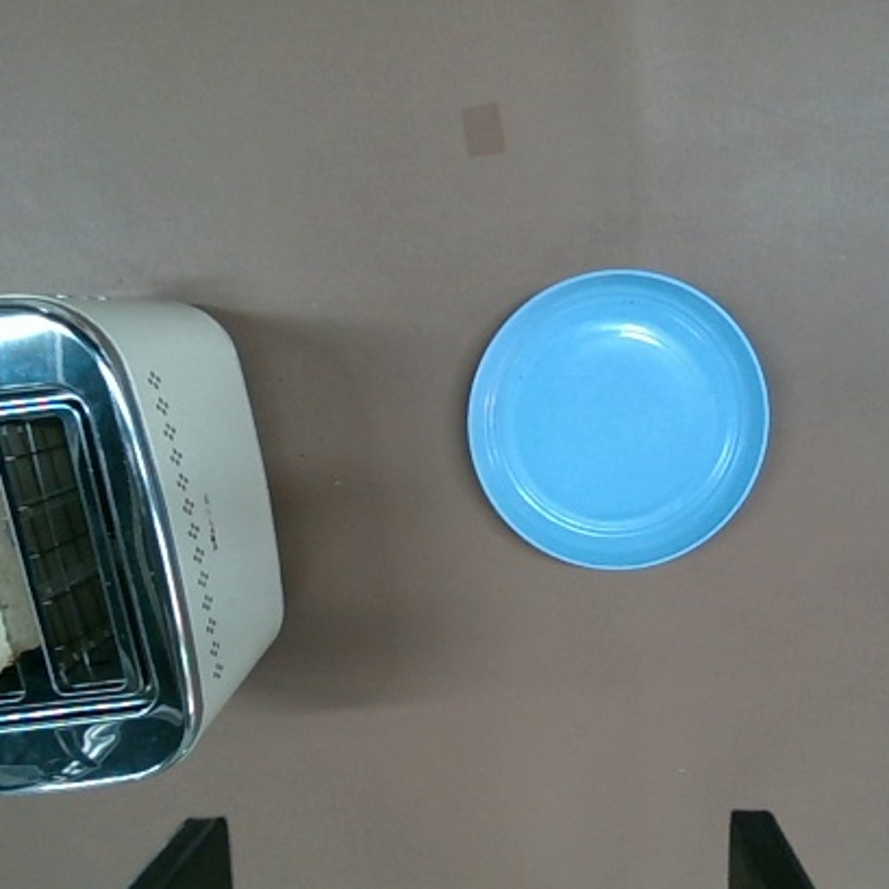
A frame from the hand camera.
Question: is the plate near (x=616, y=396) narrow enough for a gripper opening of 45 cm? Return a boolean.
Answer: True

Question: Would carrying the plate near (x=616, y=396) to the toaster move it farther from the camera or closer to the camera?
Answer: closer

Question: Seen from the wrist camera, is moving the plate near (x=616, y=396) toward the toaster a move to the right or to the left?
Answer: left

